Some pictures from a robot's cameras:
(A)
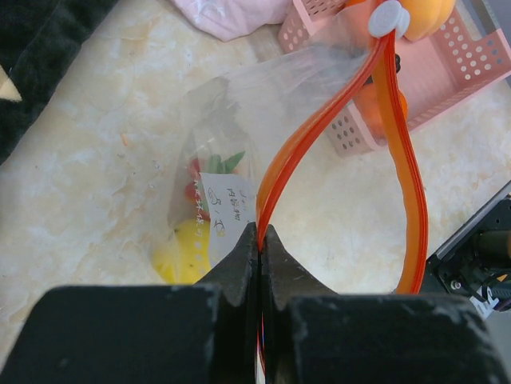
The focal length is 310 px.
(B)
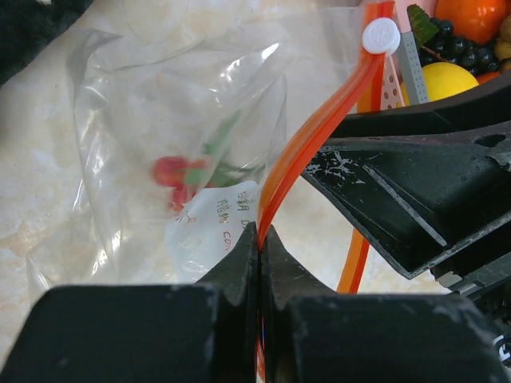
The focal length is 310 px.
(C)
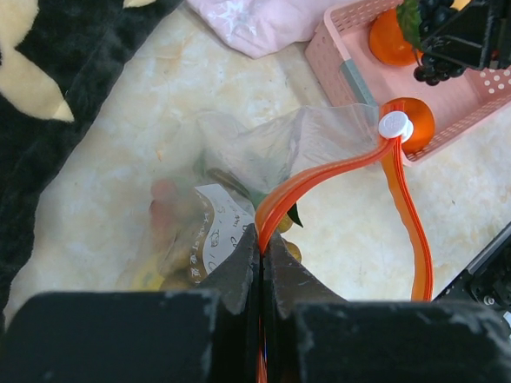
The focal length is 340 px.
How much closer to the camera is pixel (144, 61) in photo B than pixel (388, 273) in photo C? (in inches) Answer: 5.8 inches
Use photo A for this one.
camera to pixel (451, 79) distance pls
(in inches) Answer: 20.1 inches
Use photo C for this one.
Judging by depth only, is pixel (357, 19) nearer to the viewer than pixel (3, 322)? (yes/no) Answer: no
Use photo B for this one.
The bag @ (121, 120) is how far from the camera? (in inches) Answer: 11.8 inches
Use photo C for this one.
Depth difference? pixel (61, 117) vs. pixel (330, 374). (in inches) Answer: 10.6 inches
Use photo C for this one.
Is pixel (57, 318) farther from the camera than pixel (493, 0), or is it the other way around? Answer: pixel (493, 0)
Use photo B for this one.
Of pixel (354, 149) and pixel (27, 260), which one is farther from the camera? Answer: pixel (27, 260)
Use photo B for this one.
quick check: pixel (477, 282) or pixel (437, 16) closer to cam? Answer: pixel (477, 282)
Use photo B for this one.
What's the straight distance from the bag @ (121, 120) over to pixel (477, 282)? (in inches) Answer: 11.9 inches
